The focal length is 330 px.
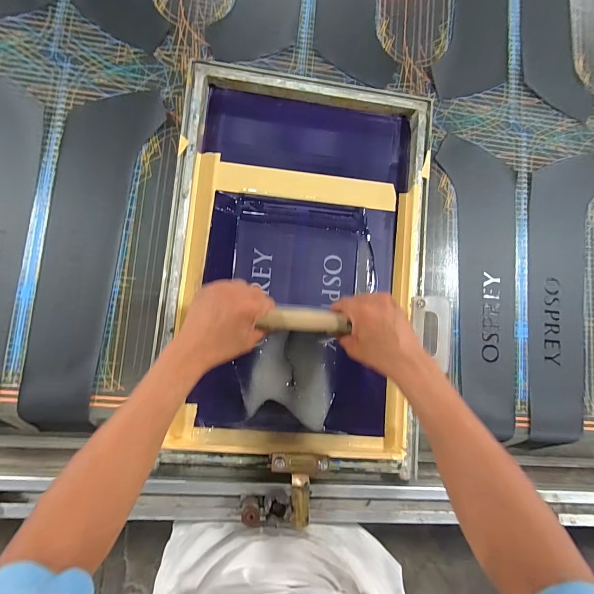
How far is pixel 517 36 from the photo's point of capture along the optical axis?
24.36 inches

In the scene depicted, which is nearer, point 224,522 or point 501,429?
point 224,522

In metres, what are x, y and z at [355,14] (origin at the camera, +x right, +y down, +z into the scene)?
(0.110, -0.531, 0.620)

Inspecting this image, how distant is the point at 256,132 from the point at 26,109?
1.145 feet

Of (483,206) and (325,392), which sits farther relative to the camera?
(483,206)

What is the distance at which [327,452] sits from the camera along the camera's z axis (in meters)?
0.491

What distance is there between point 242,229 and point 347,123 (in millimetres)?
261

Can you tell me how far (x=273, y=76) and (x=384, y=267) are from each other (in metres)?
0.360

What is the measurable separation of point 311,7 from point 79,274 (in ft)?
1.962

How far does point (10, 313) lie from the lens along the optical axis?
1.581 feet

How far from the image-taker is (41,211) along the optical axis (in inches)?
19.66

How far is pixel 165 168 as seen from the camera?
0.526 metres

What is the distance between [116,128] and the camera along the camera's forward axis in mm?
520

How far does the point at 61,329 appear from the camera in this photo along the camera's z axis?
489mm

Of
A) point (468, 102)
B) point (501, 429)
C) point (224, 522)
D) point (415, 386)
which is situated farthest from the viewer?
point (468, 102)

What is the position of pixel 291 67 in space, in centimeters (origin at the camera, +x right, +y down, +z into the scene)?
(-0.9, -39.3, 56.7)

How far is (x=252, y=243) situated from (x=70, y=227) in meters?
0.278

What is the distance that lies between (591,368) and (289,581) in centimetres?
60.2

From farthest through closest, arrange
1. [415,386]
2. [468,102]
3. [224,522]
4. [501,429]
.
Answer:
[468,102] > [501,429] > [224,522] > [415,386]

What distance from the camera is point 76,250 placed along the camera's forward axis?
19.78 inches

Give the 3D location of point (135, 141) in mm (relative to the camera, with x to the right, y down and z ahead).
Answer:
(-256, -246, 522)

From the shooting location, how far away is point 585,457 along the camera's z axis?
2.118 feet
